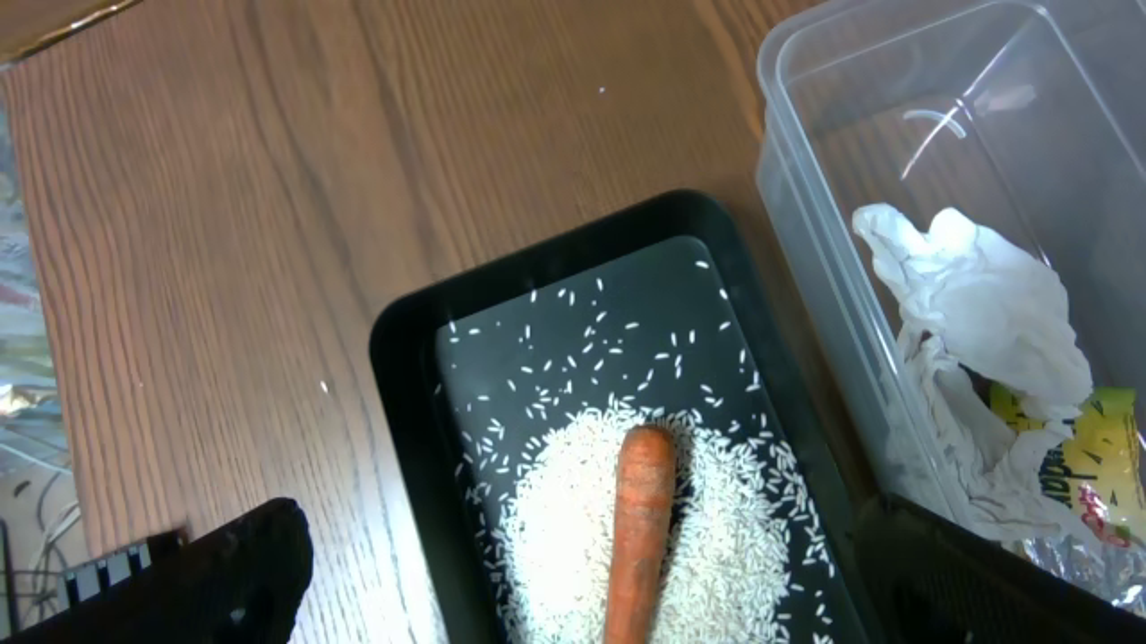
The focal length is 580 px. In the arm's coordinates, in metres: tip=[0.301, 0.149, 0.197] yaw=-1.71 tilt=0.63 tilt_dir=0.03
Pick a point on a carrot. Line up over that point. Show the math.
Carrot: at (640, 526)
Going straight down, the gripper lands at: (622, 459)
Offset right in the picture ≈ 0.008 m
Offset up in the picture ≈ -0.031 m
Picture right, in the arm's axes = (cos(yaw), sin(yaw)) = (cos(-1.71), sin(-1.71)) = (-0.139, -0.990)
Picture up, in the arm's axes = (-sin(yaw), cos(yaw)) = (0.990, -0.139)
Move = offset right × picture right + offset up × picture up = 0.008 × (-0.139, -0.990) + (-0.031) × (0.990, -0.139) = (-0.032, -0.004) m
New position = tip + move = (0.301, 0.149) + (-0.032, -0.004) = (0.269, 0.145) m
Length of the move = √((-0.032)² + (-0.004)²) = 0.032 m
Lined up before the move (within 0.02 m)? 0.032 ≥ 0.02, so no
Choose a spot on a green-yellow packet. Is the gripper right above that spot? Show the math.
Green-yellow packet: at (1075, 474)
Going straight down, the gripper lands at: (622, 459)
Offset right in the picture ≈ 0.201 m
Offset up in the picture ≈ -0.005 m
Picture right, in the arm's axes = (cos(yaw), sin(yaw)) = (cos(-1.71), sin(-1.71)) = (-0.139, -0.990)
Picture up, in the arm's axes = (-sin(yaw), cos(yaw)) = (0.990, -0.139)
Move = offset right × picture right + offset up × picture up = 0.201 × (-0.139, -0.990) + (-0.005) × (0.990, -0.139) = (-0.033, -0.198) m
New position = tip + move = (0.301, 0.149) + (-0.033, -0.198) = (0.268, -0.049) m
Length of the move = √((-0.033)² + (-0.198)²) = 0.201 m
Lined up (within 0.02 m)? 0.201 ≥ 0.02, so no
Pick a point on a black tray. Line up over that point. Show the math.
Black tray: at (403, 358)
Going straight down, the gripper lands at: (622, 459)
Offset right in the picture ≈ -0.114 m
Offset up in the picture ≈ 0.049 m
Picture right, in the arm's axes = (cos(yaw), sin(yaw)) = (cos(-1.71), sin(-1.71)) = (-0.139, -0.990)
Picture up, in the arm's axes = (-sin(yaw), cos(yaw)) = (0.990, -0.139)
Move = offset right × picture right + offset up × picture up = -0.114 × (-0.139, -0.990) + 0.049 × (0.990, -0.139) = (0.064, 0.106) m
New position = tip + move = (0.301, 0.149) + (0.064, 0.106) = (0.365, 0.255) m
Length of the move = √(0.064² + 0.106²) = 0.124 m
Lined up before the move (within 0.02 m)? 0.124 ≥ 0.02, so no
